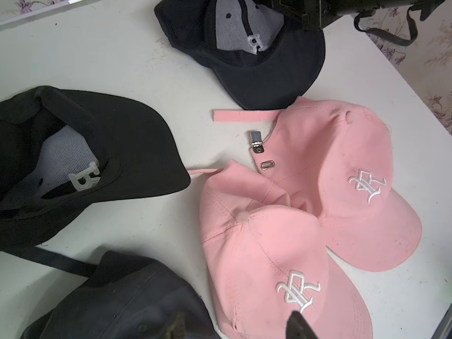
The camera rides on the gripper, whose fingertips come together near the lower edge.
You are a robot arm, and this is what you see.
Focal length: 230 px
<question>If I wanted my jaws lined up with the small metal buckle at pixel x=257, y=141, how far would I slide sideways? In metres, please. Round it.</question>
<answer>I'd say 0.03 m right.</answer>
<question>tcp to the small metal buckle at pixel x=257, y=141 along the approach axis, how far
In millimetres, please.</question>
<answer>294 mm ahead.</answer>
